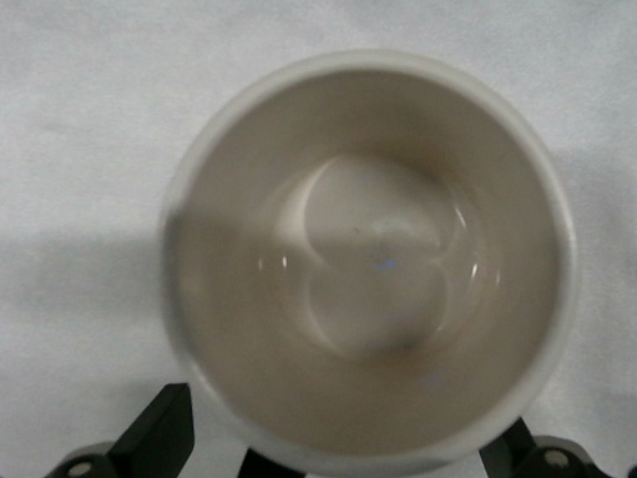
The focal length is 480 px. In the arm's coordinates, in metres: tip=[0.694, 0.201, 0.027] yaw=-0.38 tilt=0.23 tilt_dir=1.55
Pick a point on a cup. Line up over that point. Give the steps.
Cup: pixel (370, 263)
Going straight down, the gripper lands at: (335, 388)
Gap right in the picture: about 0.010 m
Gap up in the picture: about 0.042 m
Picture right, in the arm's axes = (cos(yaw), sin(yaw)) = (cos(-0.38), sin(-0.38)) = (0.929, -0.371)
Picture up, in the arm's axes = (-sin(yaw), cos(yaw)) = (0.371, 0.929)
Move = gap right * picture right + gap up * picture up = 0.010 * (0.929, -0.371) + 0.042 * (0.371, 0.929) = (0.025, 0.035) m
Target = tip + move = (0.694, 0.201) + (0.025, 0.035) = (0.719, 0.236) m
Distance to move = sqrt(0.025^2 + 0.035^2) = 0.043 m
Lined up before moving (within 0.02 m)? 0.043 >= 0.02, so no
